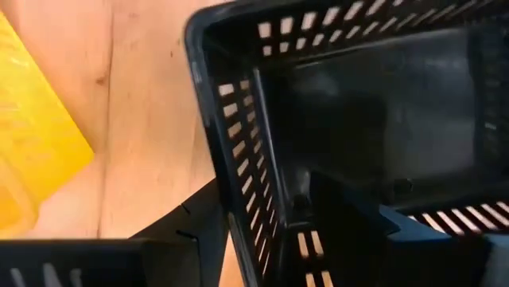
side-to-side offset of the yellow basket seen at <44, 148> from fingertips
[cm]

Estimate: 10 cm to the left.

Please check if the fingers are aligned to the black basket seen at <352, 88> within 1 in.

no

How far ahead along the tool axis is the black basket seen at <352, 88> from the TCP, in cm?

3 cm from the fingertips.

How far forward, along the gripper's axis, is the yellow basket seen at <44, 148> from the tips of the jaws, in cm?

Roughly 1 cm ahead of the tips.

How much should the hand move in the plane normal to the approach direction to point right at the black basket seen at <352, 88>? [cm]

You'd move 4 cm to the right and 4 cm up.

